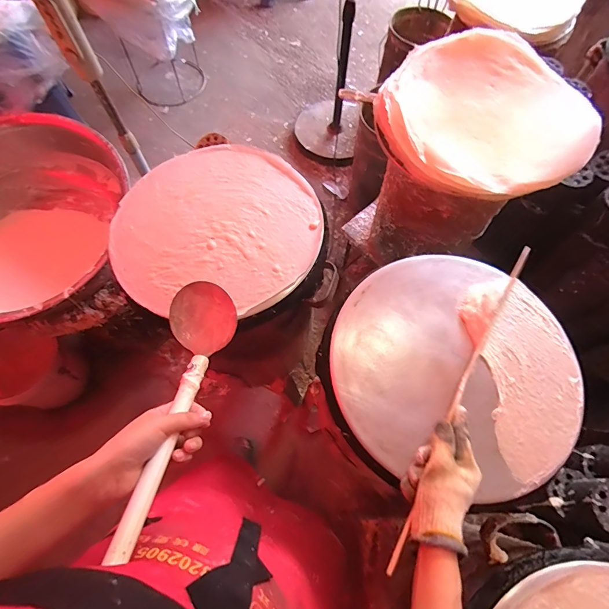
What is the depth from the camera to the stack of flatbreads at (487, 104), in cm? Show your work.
Edges: (374, 115), (600, 115)
Actual size across the view ≈ 44.0 cm
Size in pixels = 600 − 374 = 226 px
Focal length ≈ 360 px
Depth = focal length × actual size / size in pixels = 360 × 44.0 / 226 = 70.1 cm
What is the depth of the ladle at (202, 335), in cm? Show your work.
Edges: (203, 280), (125, 562)
Actual size across the view ≈ 33.8 cm
Size in pixels = √((203 − 125)² + (562 − 280)²) = 293 px
Depth = focal length × actual size / size in pixels = 360 × 33.8 / 293 = 41.5 cm
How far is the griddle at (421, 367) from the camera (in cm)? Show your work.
Edges: (330, 379), (582, 379)
Actual size across the view ≈ 38.8 cm
Size in pixels = 582 − 330 = 252 px
Depth = focal length × actual size / size in pixels = 360 × 38.8 / 252 = 55.4 cm
